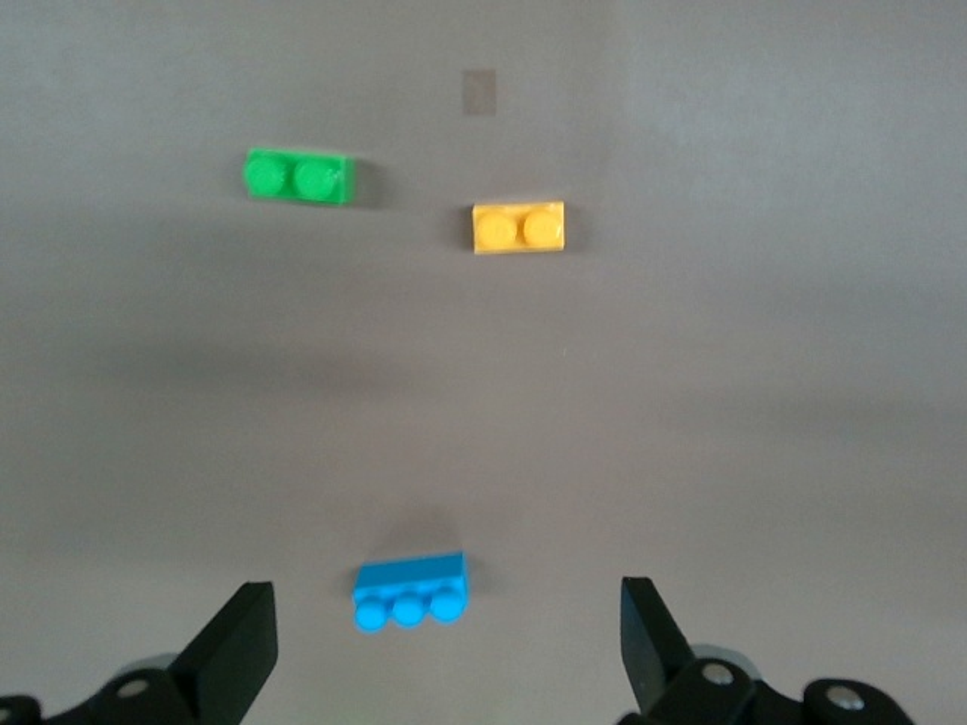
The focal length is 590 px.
**Turn this photo upside down. Is the green brick at column 277, row 174 then to the left or right of the gripper? Return JSON.**
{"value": "right"}

**If a robot misplaced the green brick at column 277, row 174 onto the yellow block at column 505, row 227's location, which direction in the image fixes it, right or left? Return JSON.**
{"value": "left"}

